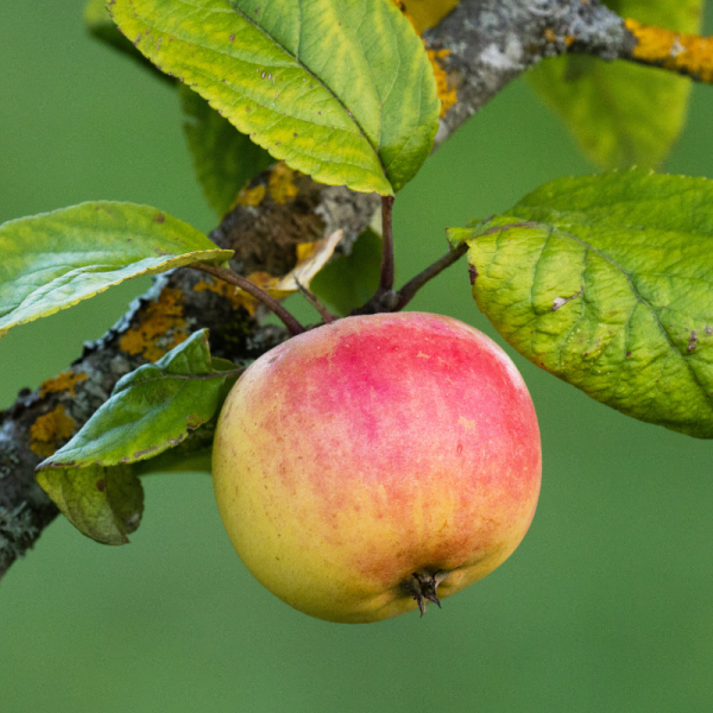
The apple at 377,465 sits 22.7 cm from the camera.
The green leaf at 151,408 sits 24.9 cm from the camera.
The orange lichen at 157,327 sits 29.5 cm from the camera.
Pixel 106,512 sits 25.6 cm from the camera.
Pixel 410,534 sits 22.9 cm from the camera.
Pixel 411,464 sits 22.7 cm from the camera.
